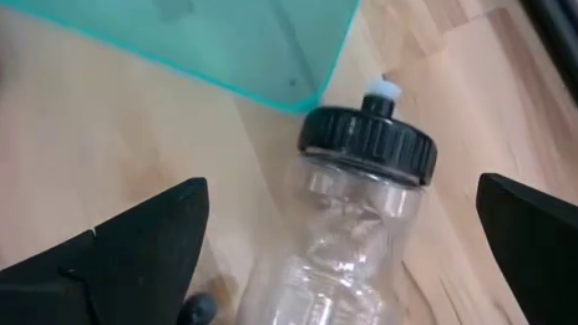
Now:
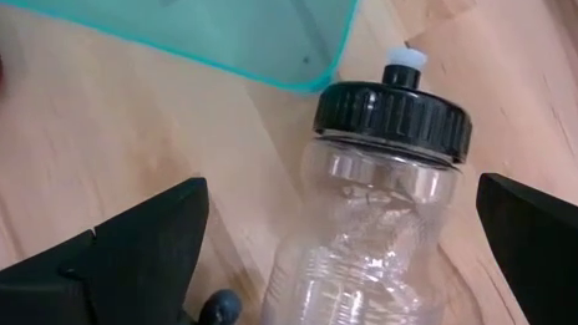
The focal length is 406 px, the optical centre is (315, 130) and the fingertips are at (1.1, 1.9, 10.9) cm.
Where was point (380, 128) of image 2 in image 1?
[358, 150]
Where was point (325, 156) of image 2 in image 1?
[306, 171]
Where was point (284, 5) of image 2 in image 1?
[276, 32]
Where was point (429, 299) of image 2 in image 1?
[392, 302]
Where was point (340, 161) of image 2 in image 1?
[320, 177]
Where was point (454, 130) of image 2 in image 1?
[421, 155]
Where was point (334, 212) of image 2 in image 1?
[311, 223]
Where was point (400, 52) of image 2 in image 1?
[378, 83]
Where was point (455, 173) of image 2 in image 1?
[420, 193]
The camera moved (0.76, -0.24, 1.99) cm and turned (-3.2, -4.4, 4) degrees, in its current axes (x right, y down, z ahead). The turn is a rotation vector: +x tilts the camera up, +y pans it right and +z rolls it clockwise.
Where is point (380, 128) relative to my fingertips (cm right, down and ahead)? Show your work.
In image 1: (358, 150)
Lens distortion: small
With the camera's turn undone = (358, 150) rotated by (3.2, 4.4, -4) degrees = (390, 123)
Parallax in x = 390 - 380 = 10 px
Pixels from centre = 390 - 315 = 75 px
Depth = (focal length × move right - pixels from centre × move ahead) / parallax = (406 × 0.76 - 75 × 1.99) / 10 = (308.56 - 149.25) / 10 = 159.31 / 10 = 15.9 cm
Right of the camera = (x - centre x) × depth / focal length = (380 - 315) × 15.9 / 406 = 2.5 cm
Down from the camera = (y - centre y) × depth / focal length = (128 - 130) × 15.9 / 406 = -0.1 cm
Offset = (right, down, depth) - fingertips = (2.5, -0.1, 15.9) - (1.1, 1.9, 10.9) = (1.4, -2.0, 5.0) cm
Would closing now pinch that exact spot? no
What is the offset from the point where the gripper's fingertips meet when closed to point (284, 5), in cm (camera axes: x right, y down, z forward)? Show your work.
In image 1: (276, 32)
Lens distortion: small
With the camera's turn undone = (276, 32) rotated by (3.2, 4.4, -4) degrees = (299, 10)
Parallax in x = 299 - 284 = 15 px
Pixels from centre = 299 - 315 = -16 px
Depth = (focal length × move right - pixels from centre × move ahead) / parallax = (406 × 0.76 - (-16) × 1.99) / 15 = (308.56 - (-31.84)) / 15 = 340.4 / 15 = 22.7 cm
Right of the camera = (x - centre x) × depth / focal length = (284 - 315) × 22.7 / 406 = -1.7 cm
Down from the camera = (y - centre y) × depth / focal length = (5 - 130) × 22.7 / 406 = -7.0 cm
Offset = (right, down, depth) - fingertips = (-1.7, -7.0, 22.7) - (1.1, 1.9, 10.9) = (-2.8, -8.9, 11.8) cm
Would closing now pinch that exact spot? no
